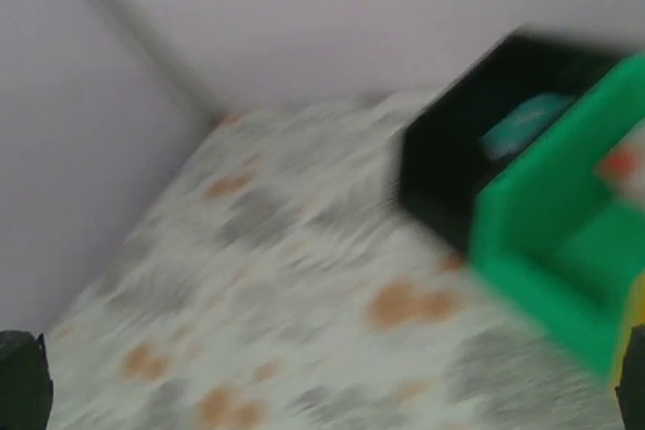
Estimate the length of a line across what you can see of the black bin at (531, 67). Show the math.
True size ~ 17.5 cm
Edge pixels: (415, 217), (557, 39)
Size in the image = sqrt((557 - 415)**2 + (217 - 39)**2) = 228 px
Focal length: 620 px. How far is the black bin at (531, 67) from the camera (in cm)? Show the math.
Depth = focal length * true size / size in the image = 620 * 17.5 / 228 = 47.6 cm
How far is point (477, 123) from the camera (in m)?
0.525
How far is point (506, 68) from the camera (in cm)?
51.8
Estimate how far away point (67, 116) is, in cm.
82.1
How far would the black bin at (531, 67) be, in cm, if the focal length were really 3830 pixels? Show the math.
Depth = focal length * true size / size in the image = 3830 * 17.5 / 228 = 294.0 cm
